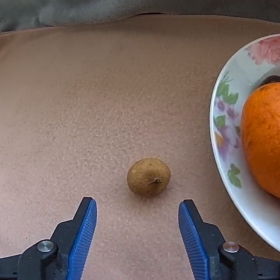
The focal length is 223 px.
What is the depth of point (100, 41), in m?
0.227
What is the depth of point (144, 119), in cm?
17.1
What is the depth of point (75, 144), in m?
0.183
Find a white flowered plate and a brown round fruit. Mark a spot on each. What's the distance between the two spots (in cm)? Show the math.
White flowered plate: pixel (227, 151), depth ≈ 11.9 cm
Brown round fruit: pixel (148, 176), depth ≈ 13.2 cm
Difference in the image plane ≈ 4.7 cm
Depth difference = 13.2 - 11.9 = 1.3 cm
Distance = √(difference in the image plane² + depth difference²) = √(4.7² + 1.3²) = 4.9 cm
